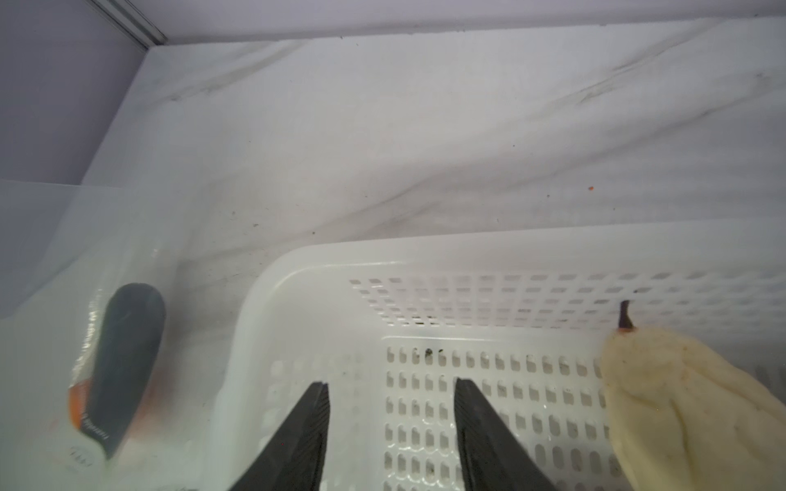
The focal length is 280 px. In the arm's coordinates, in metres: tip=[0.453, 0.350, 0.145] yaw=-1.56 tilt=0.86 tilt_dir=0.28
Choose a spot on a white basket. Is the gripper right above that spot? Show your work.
White basket: at (506, 300)
Spot straight below the gripper: (434, 368)
Gap right in the picture ≈ 0.047 m
Gap up in the picture ≈ 0.035 m
Picture right, in the arm's axes = (cos(yaw), sin(yaw)) = (cos(-1.56), sin(-1.56)) = (0.011, -1.000)
Picture up, in the arm's axes = (-sin(yaw), cos(yaw)) = (1.000, 0.011)
Move = gap right × picture right + gap up × picture up = 0.047 × (0.011, -1.000) + 0.035 × (1.000, 0.011) = (0.036, -0.047) m
Target = tip + move = (0.453, 0.350) + (0.036, -0.047) = (0.489, 0.303) m
Length of the move = √(0.036² + (-0.047)²) = 0.059 m
Lined up (within 0.02 m)? 0.059 ≥ 0.02, so no
